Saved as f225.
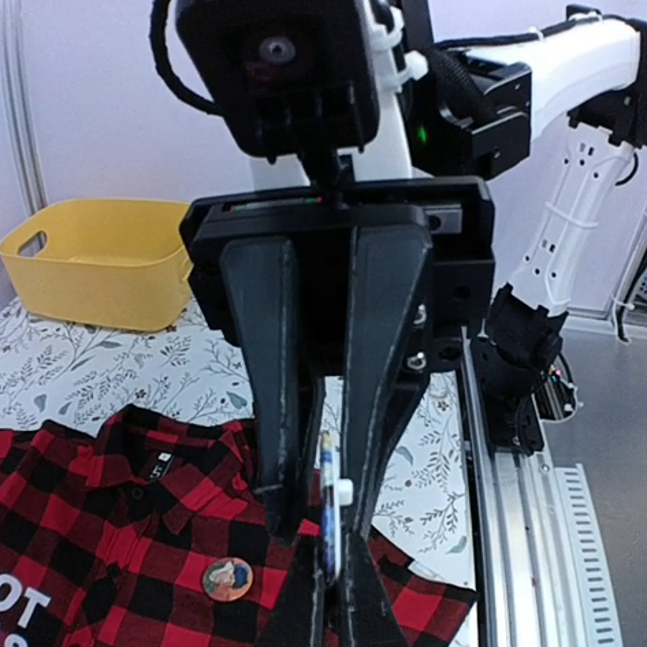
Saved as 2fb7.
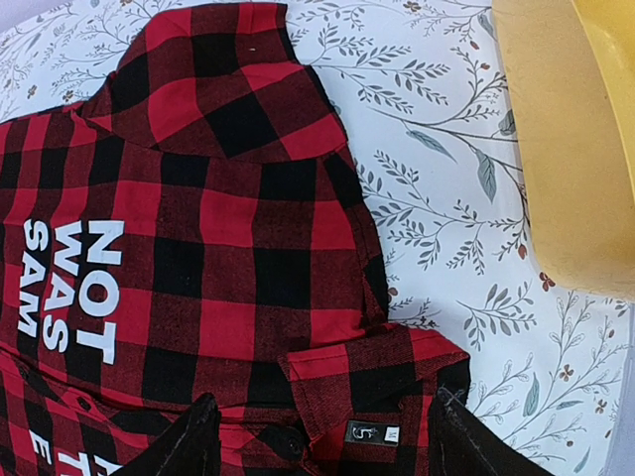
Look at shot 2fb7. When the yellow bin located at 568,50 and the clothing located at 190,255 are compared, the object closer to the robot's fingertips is the clothing.
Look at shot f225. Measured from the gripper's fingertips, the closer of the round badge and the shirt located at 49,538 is the round badge.
